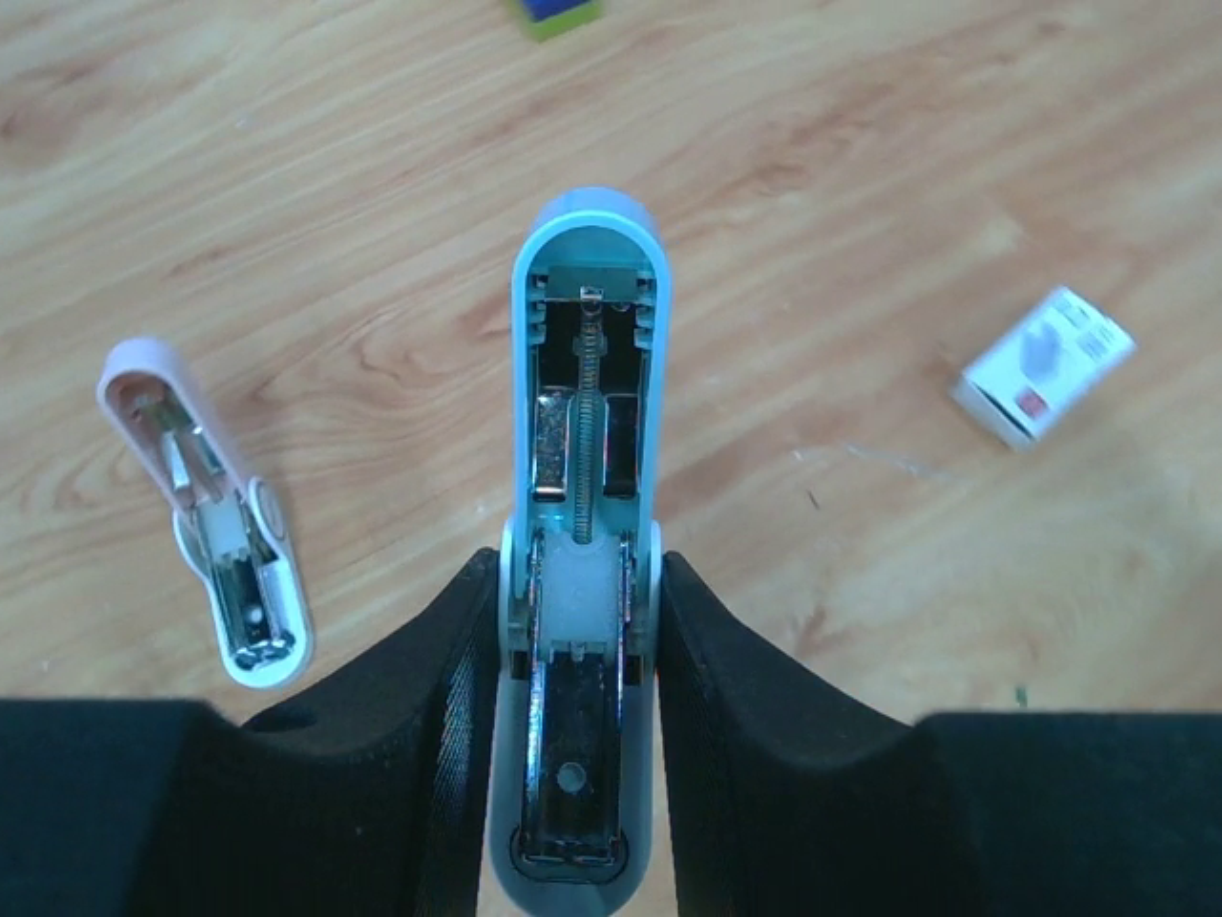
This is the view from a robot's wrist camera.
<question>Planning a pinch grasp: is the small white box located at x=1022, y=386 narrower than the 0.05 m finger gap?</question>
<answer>Yes</answer>
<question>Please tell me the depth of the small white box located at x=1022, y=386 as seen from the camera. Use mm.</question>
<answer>276 mm</answer>
